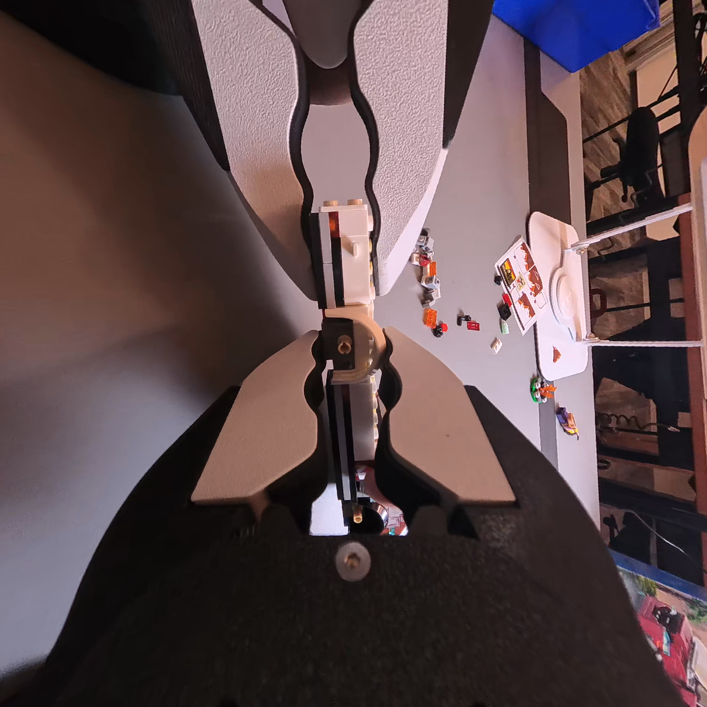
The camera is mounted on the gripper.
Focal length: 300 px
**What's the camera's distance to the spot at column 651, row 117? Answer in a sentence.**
The camera sees the spot at column 651, row 117 at a depth of 1.693 m.

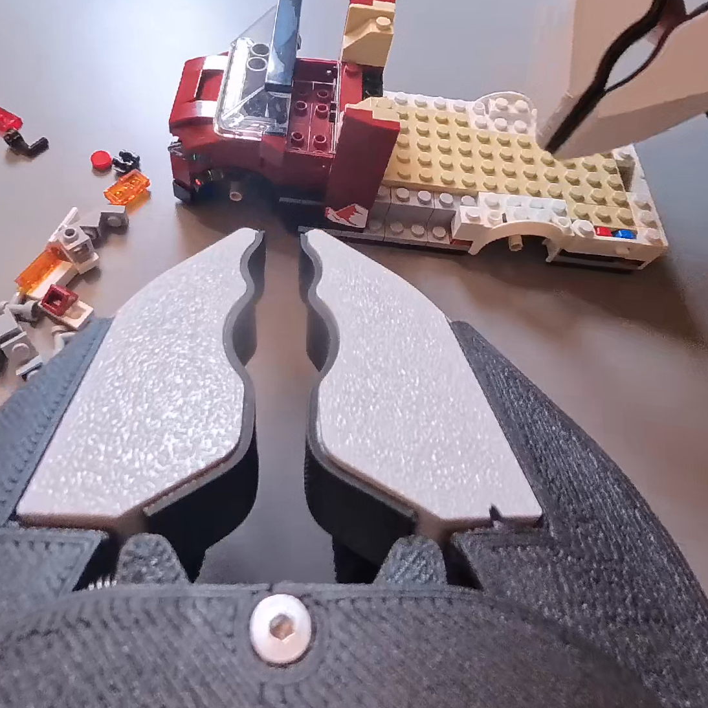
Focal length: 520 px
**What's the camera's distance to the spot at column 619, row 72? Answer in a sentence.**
The camera sees the spot at column 619, row 72 at a depth of 0.259 m.

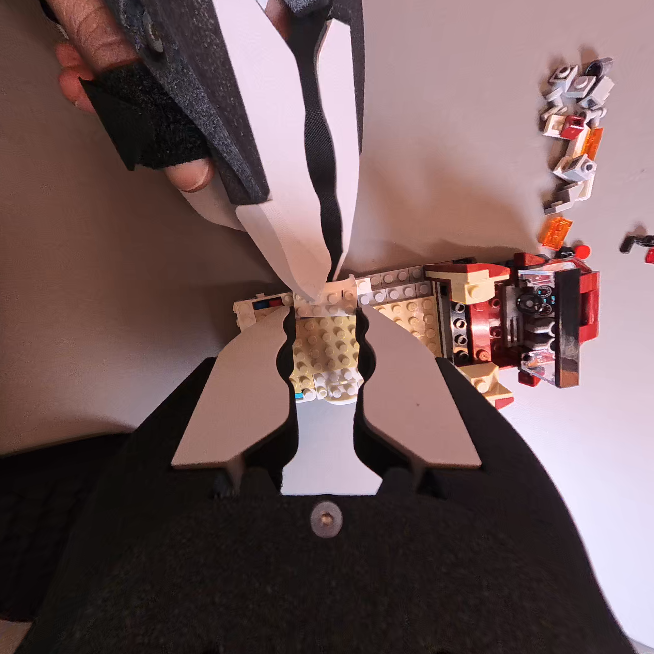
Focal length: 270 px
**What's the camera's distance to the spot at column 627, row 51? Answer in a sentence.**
The camera sees the spot at column 627, row 51 at a depth of 0.138 m.

